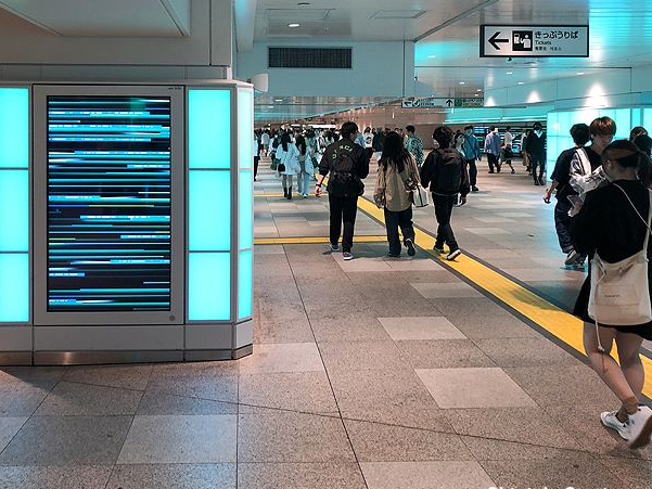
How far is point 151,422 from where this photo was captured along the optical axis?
4.99m

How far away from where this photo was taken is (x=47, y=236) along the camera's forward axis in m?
6.33

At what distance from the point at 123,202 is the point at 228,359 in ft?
4.64

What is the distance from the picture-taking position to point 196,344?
6.48 m

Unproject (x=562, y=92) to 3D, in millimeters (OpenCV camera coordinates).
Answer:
(6429, -4128, 23347)

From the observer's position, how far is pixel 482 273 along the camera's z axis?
10.3 m

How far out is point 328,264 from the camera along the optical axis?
1108cm

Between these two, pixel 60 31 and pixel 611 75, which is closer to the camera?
pixel 60 31

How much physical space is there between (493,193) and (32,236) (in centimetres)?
1824

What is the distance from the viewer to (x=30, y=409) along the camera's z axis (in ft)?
17.3

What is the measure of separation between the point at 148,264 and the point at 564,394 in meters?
3.11

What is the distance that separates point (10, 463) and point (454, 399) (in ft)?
8.74

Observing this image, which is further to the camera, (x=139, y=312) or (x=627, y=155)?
(x=139, y=312)

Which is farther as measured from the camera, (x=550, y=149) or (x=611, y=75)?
(x=550, y=149)

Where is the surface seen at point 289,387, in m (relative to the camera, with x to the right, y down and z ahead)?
(-0.25, 0.96, 5.73)

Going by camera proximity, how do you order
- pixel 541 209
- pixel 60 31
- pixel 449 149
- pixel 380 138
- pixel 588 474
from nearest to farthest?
pixel 588 474 < pixel 60 31 < pixel 449 149 < pixel 541 209 < pixel 380 138

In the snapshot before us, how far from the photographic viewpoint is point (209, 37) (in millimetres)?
6465

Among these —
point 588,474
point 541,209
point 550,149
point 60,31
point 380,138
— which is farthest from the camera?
point 380,138

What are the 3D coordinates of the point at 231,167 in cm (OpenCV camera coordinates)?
(-70, -57, 636)

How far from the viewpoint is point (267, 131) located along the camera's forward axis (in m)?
54.6

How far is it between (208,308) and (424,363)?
1669mm

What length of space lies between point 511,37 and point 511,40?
4cm

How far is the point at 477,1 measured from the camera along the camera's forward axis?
32.6 feet
